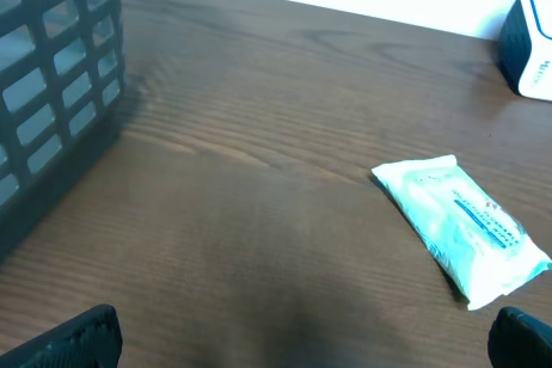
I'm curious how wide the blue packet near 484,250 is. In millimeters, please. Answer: 58 mm
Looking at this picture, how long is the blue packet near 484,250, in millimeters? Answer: 116 mm
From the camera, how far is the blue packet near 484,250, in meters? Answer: 0.248 m
